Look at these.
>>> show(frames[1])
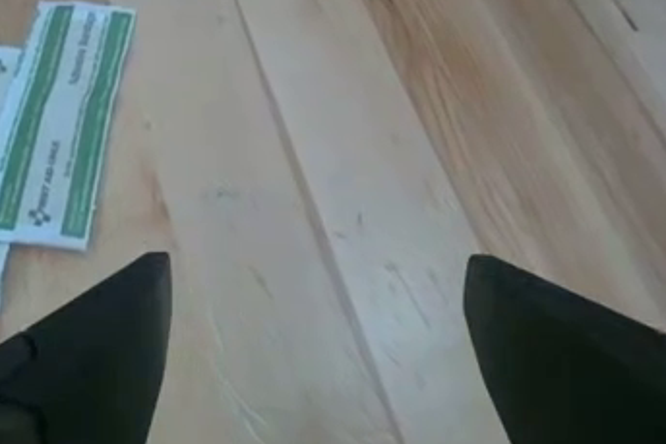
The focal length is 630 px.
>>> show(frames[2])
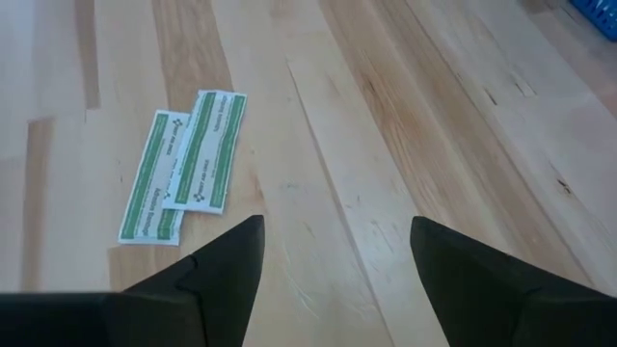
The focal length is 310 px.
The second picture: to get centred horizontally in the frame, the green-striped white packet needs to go right.
